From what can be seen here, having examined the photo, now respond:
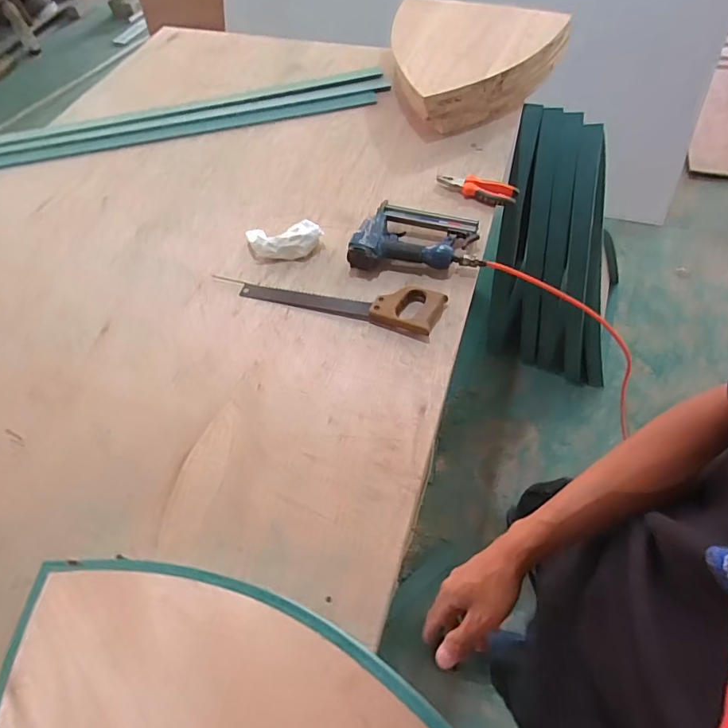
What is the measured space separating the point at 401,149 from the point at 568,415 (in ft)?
3.26

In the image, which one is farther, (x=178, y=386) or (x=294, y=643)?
(x=178, y=386)

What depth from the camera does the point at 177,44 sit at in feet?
4.67

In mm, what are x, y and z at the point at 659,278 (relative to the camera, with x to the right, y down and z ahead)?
(1158, -335, 1689)

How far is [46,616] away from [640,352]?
1712 mm

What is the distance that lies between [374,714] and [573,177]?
4.230 ft

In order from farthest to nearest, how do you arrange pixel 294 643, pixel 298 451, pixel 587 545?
pixel 298 451 → pixel 294 643 → pixel 587 545

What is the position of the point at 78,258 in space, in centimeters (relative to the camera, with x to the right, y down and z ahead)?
(-56.7, -21.6, 96.5)

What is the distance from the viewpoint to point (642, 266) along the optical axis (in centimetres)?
170.1

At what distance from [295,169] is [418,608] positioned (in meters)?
1.16

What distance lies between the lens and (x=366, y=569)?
2.052 ft

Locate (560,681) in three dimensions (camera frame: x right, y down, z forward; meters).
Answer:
(0.185, 0.294, 0.434)

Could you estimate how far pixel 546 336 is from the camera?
5.117ft

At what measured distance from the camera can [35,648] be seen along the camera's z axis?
0.59 m

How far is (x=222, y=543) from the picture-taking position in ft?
2.19

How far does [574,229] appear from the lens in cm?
139.5

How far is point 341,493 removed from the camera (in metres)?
0.68

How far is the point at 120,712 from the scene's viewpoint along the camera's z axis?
1.805 ft

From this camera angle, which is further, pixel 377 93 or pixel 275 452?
pixel 377 93

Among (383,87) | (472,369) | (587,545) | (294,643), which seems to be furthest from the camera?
(472,369)

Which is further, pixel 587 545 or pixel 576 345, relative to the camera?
pixel 576 345

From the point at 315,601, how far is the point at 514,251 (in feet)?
3.99

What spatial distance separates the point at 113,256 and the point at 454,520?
1129mm
